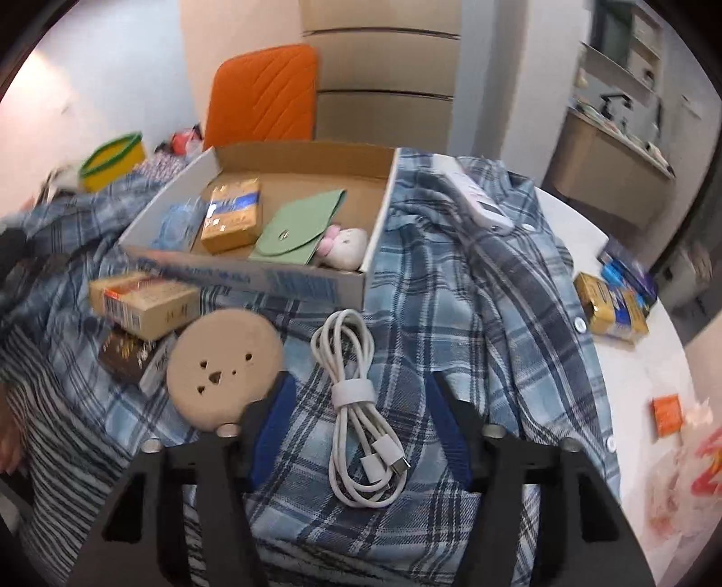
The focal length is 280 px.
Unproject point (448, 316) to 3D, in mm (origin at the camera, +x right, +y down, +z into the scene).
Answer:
(58, 8, 177)

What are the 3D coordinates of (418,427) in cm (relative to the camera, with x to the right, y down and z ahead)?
(3.1, 6.7, 13.9)

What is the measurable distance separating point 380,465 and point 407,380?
0.051m

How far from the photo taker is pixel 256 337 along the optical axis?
15.7cm

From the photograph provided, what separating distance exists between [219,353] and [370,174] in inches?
9.43

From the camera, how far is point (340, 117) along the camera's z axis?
0.845 metres

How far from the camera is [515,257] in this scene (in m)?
0.173

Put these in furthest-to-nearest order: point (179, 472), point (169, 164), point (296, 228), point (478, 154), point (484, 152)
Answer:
point (478, 154) → point (484, 152) → point (169, 164) → point (296, 228) → point (179, 472)

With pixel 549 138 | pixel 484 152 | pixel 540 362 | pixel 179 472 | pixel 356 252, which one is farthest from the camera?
pixel 484 152

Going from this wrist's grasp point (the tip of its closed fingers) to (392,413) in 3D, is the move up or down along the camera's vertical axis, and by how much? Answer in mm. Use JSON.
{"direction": "down", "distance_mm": 23}

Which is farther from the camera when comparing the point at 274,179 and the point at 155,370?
the point at 274,179

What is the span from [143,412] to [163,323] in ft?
0.221

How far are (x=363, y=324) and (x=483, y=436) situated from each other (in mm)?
109

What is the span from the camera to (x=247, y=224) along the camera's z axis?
21.6 cm

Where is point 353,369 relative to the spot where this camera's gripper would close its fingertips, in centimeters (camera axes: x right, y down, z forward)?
(-0.5, 0.1, 3.0)

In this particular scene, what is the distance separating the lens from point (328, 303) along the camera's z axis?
18.6 cm

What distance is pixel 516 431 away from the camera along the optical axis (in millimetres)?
127

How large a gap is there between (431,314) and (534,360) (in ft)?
0.246

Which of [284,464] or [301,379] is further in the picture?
[301,379]

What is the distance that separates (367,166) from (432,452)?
0.903 ft

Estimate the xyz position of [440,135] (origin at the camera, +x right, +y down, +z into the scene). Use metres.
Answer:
(0.292, -0.617, 0.848)

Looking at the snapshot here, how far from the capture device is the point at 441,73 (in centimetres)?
65.1

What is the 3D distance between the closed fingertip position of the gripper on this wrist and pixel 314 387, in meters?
0.041

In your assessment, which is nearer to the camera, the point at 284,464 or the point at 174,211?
the point at 284,464

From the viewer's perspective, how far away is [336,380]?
0.145 m

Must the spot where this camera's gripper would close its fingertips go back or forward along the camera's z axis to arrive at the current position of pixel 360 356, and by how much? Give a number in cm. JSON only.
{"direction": "forward", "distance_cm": 2.9}

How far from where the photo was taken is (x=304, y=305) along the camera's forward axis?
189mm
